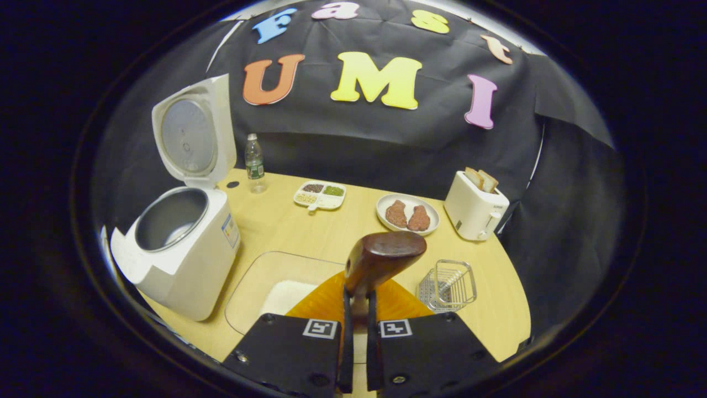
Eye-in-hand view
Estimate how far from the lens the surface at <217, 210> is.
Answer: Somewhere near 8.8 inches.
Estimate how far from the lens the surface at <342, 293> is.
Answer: Somewhere near 4.1 inches.
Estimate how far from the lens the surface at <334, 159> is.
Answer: Somewhere near 29.1 inches.
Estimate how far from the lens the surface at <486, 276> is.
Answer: Somewhere near 12.3 inches.
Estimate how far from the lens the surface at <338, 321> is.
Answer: Somewhere near 2.6 inches.
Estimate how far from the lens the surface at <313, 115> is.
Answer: Somewhere near 25.3 inches.
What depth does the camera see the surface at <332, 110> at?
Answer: 24.9 inches from the camera.
